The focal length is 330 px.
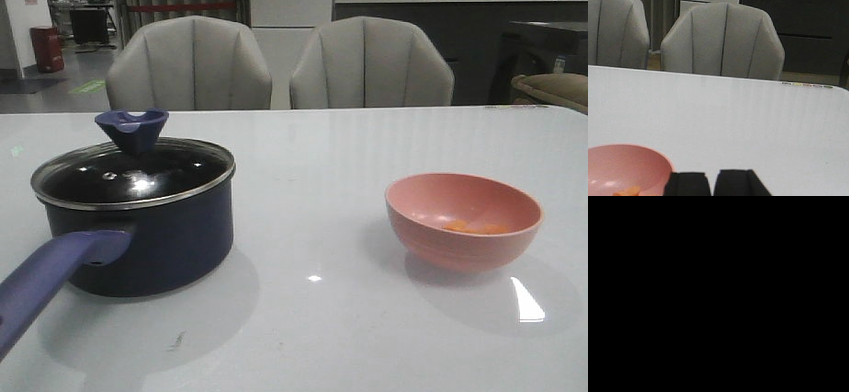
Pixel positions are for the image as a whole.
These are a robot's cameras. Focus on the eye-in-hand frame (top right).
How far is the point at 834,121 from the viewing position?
69.6 cm

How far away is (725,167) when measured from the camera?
1.616 feet

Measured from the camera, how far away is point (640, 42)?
1.269m

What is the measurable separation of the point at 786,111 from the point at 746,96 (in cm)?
11.1

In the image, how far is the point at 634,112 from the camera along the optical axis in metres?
0.649

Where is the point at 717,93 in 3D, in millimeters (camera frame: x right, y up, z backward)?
(-2, 10, -790)

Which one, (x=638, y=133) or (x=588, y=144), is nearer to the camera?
(x=588, y=144)

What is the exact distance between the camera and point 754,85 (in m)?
0.873

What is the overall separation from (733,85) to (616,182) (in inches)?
20.01

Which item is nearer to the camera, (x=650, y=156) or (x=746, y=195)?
(x=746, y=195)

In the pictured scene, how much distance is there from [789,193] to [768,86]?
45.9 cm

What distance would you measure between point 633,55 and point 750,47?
46.4 cm

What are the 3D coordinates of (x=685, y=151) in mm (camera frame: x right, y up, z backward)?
(-53, -87, -525)

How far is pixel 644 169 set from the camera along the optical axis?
1.348 ft

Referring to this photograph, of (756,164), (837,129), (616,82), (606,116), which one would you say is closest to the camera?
(756,164)

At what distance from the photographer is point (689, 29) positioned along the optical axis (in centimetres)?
130.5

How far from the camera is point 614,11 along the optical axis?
1349 mm
